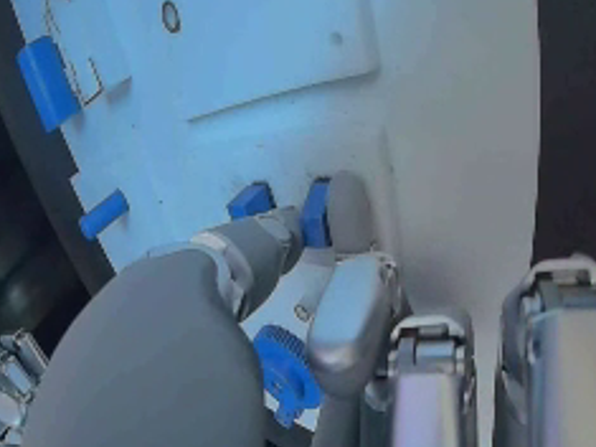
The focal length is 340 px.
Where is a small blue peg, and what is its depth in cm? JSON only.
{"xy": [285, 372], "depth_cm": 21.8}
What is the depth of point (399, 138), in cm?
11.3
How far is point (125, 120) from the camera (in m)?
0.206
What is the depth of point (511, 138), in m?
0.091
